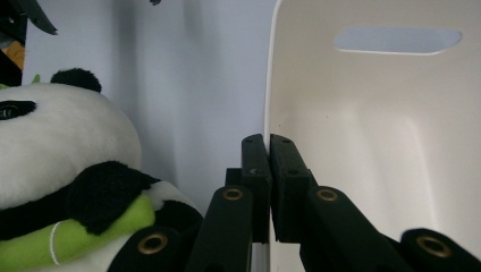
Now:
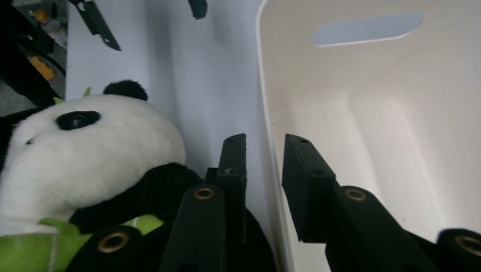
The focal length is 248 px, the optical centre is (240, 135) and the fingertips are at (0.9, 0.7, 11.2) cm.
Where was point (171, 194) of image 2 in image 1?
[99, 197]
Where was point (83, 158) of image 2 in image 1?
[3, 153]
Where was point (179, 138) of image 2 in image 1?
[134, 135]
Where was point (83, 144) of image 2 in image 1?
[6, 137]
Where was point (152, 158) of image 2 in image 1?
[92, 155]
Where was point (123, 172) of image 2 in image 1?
[54, 170]
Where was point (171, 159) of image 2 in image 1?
[116, 156]
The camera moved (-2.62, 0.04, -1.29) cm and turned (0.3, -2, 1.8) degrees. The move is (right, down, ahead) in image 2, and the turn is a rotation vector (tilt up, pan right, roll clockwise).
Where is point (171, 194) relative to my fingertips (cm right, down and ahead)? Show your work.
Same point in image 1: (99, 197)
Lens distortion: small
Corrected for the turn = (99, 197) rotated by (-0.3, 2, -1.8) degrees = (112, 201)
Parallax in x = 112 - 171 = -59 px
Pixels from centre = 112 - 240 = -128 px
Depth = (focal length * move right - pixels from centre * move ahead) / parallax = (248 * (-2.62) - (-128) * (-1.29)) / (-59) = (-649.76 - 165.12) / (-59) = -814.88 / (-59) = 13.8 cm
Right of the camera = (x - centre x) * depth / focal length = (171 - 240) * 13.8 / 248 = -3.8 cm
Down from the camera = (y - centre y) * depth / focal length = (194 - 135) * 13.8 / 248 = 3.3 cm
From the fingertips = (right, down, depth) - fingertips = (-3.8, 3.3, 13.8) - (0.9, 0.7, 11.2) = (-4.7, 2.6, 2.6) cm
Between the fingers? no
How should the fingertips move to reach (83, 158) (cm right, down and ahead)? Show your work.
Same point in image 1: (3, 153)
Lens distortion: small
Corrected for the turn = (3, 153) rotated by (-0.3, 2, -1.8) degrees = (20, 161)
Parallax in x = 20 - 83 = -63 px
Pixels from centre = 20 - 240 = -220 px
Depth = (focal length * move right - pixels from centre * move ahead) / parallax = (248 * (-2.62) - (-220) * (-1.29)) / (-63) = (-649.76 - 283.8) / (-63) = -933.56 / (-63) = 14.8 cm
Right of the camera = (x - centre x) * depth / focal length = (83 - 240) * 14.8 / 248 = -9.4 cm
Down from the camera = (y - centre y) * depth / focal length = (158 - 135) * 14.8 / 248 = 1.4 cm
From the fingertips = (right, down, depth) - fingertips = (-9.4, 1.4, 14.8) - (0.9, 0.7, 11.2) = (-10.3, 0.7, 3.6) cm
Between the fingers? no
